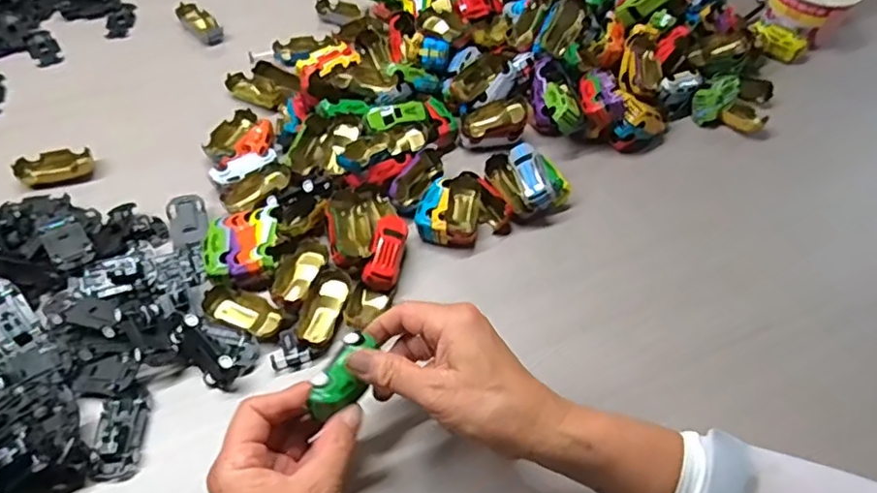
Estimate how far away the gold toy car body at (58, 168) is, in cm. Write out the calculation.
Endpoints: (13, 175), (95, 160)
Real size ≈ 7.6 cm
Size in the image = √((95 - 13)² + (175 - 160)²) = 83 px
Focal length ≈ 600 px
Depth = focal length · real size / size in the image = 600 · 7.6 / 83 = 54.9 cm
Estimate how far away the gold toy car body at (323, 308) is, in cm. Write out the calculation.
Endpoints: (336, 268), (309, 346)
Real size ≈ 6.6 cm
Size in the image = √((336 - 309)² + (346 - 268)²) = 83 px
Depth = focal length · real size / size in the image = 600 · 6.6 / 83 = 47.7 cm
